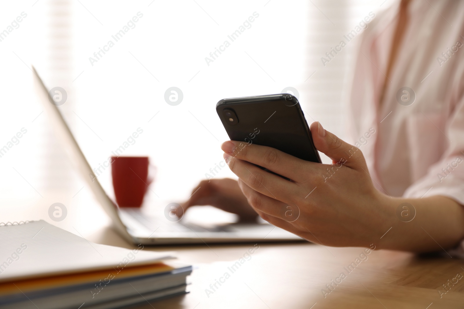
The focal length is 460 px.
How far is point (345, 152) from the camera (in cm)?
48.3
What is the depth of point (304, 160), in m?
0.494
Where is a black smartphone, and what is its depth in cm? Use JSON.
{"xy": [268, 123], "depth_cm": 47.0}
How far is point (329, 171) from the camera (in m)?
0.482
